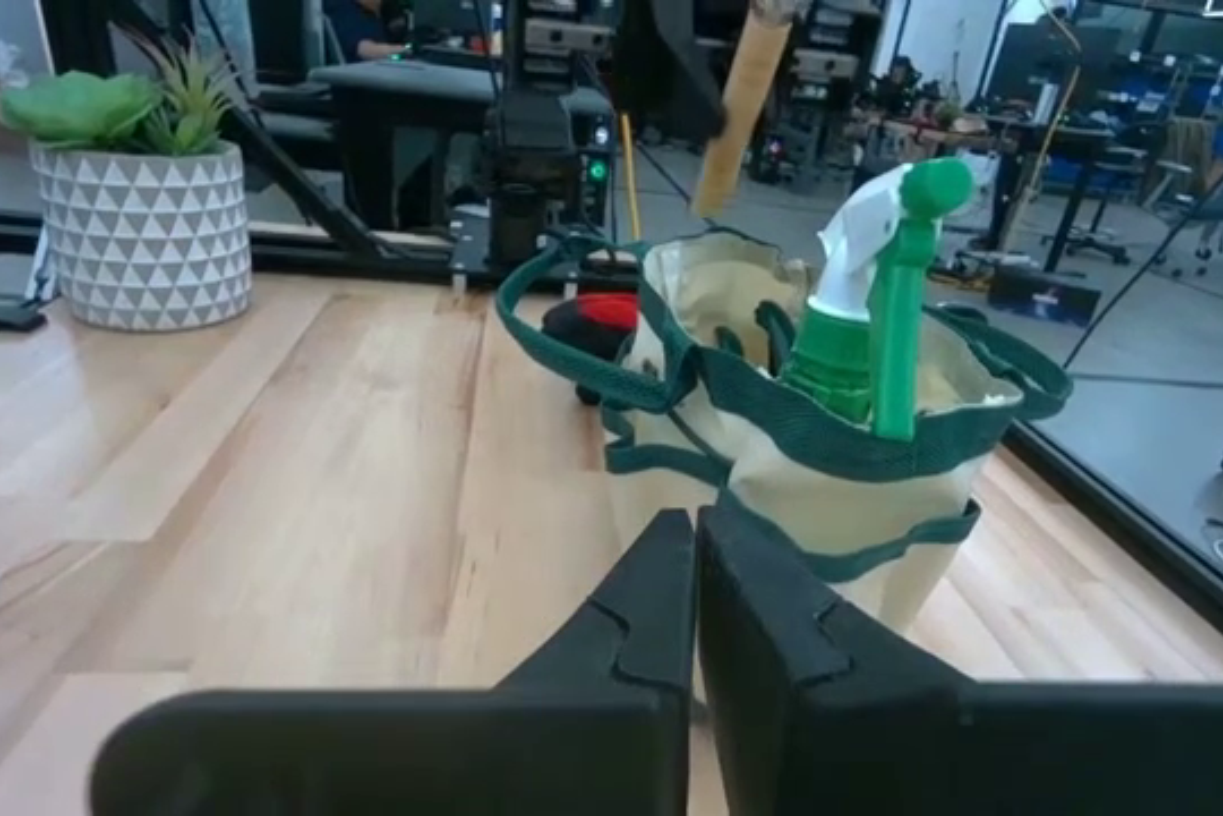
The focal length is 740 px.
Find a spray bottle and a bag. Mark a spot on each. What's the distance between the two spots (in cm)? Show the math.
Spray bottle: pixel (854, 350), depth ≈ 23.6 cm
Bag: pixel (725, 438), depth ≈ 23.7 cm
Offset across the image ≈ 5.0 cm
Depth offset = 23.7 - 23.6 = 0.1 cm
Total distance = √(offset across the image² + depth offset²) = √(5.0² + 0.1²) = 5.0 cm
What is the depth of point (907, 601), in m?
0.256
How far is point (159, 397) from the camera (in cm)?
45.8
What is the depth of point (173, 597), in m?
0.309
